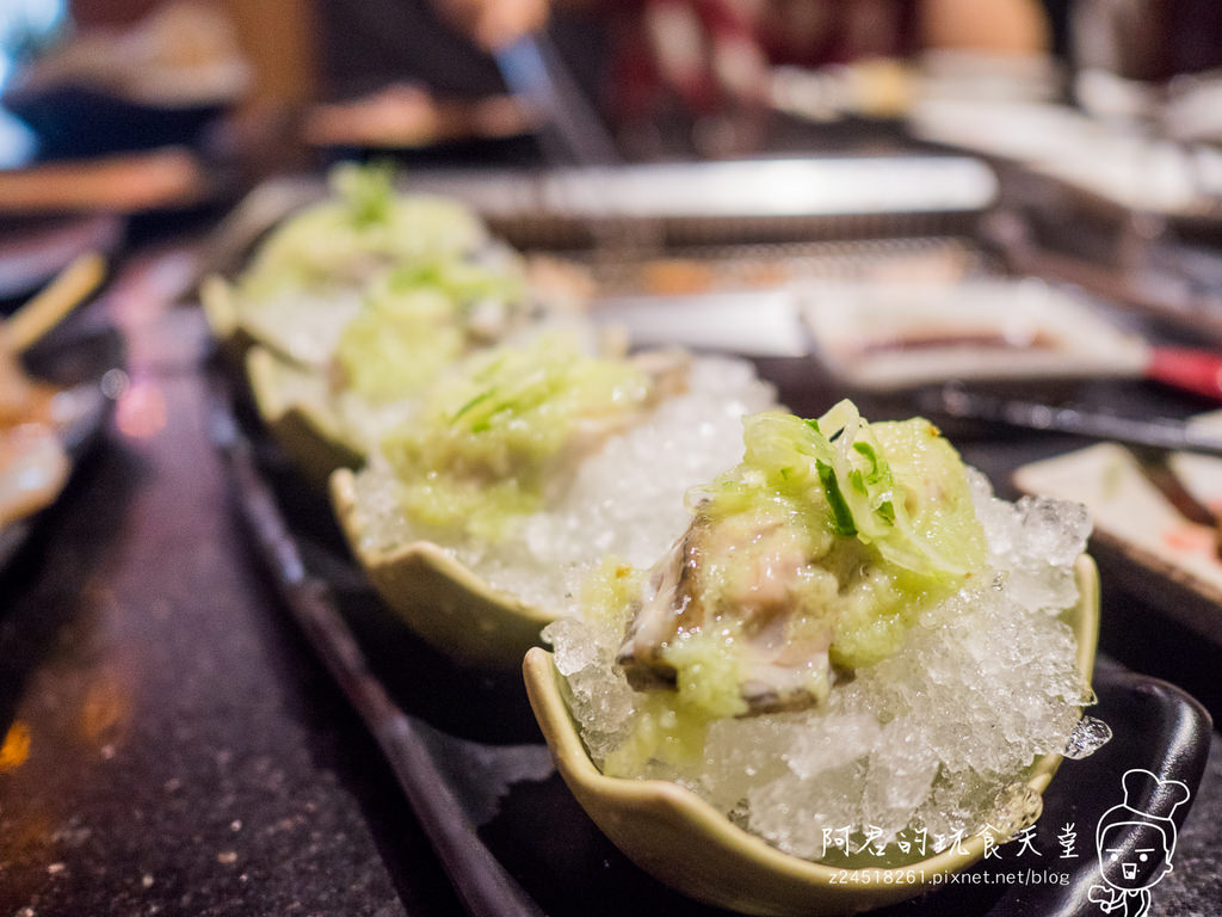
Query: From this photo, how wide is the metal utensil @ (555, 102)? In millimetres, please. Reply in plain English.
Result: The metal utensil @ (555, 102) is approximately 23 millimetres in width.
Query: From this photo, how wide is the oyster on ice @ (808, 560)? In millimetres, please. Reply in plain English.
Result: The oyster on ice @ (808, 560) is approximately 39 millimetres in width.
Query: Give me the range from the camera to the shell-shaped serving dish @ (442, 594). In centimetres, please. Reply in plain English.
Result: Measured from the camera, the shell-shaped serving dish @ (442, 594) is 21 centimetres away.
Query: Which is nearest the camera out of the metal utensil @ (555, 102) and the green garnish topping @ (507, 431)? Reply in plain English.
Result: Out of the metal utensil @ (555, 102) and the green garnish topping @ (507, 431), closest to the camera is the green garnish topping.
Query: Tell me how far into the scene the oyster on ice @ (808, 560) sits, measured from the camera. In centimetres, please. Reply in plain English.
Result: The oyster on ice @ (808, 560) appears at a camera distance of 18 centimetres.
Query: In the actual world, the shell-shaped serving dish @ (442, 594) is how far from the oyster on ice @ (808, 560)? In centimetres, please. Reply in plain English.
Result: From the shell-shaped serving dish @ (442, 594) to the oyster on ice @ (808, 560) it is 7 centimetres.
